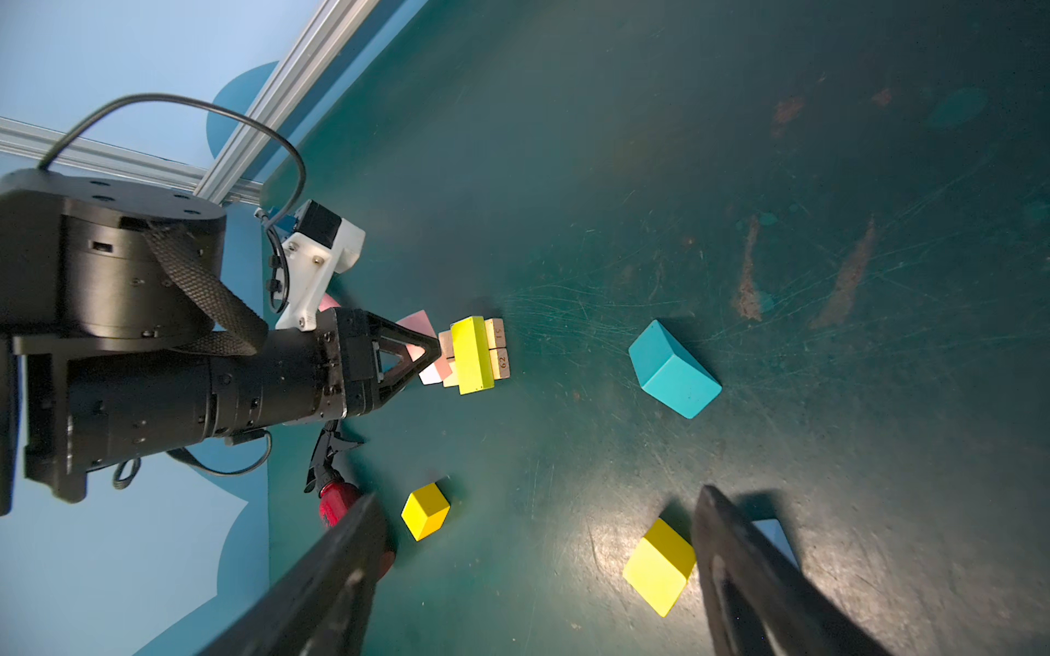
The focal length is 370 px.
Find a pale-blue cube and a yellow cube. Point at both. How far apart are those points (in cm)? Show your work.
Pale-blue cube: pixel (676, 381), depth: about 22.6 cm
Yellow cube: pixel (658, 570), depth: about 21.7 cm
Offset across the image: about 10.4 cm
Depth offset = 22.6 - 21.7 = 0.9 cm
Distance = sqrt(offset across the image^2 + depth offset^2) = sqrt(10.4^2 + 0.9^2) = 10.4 cm
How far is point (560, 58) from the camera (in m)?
0.314
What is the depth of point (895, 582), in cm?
18.0
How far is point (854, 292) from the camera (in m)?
0.194
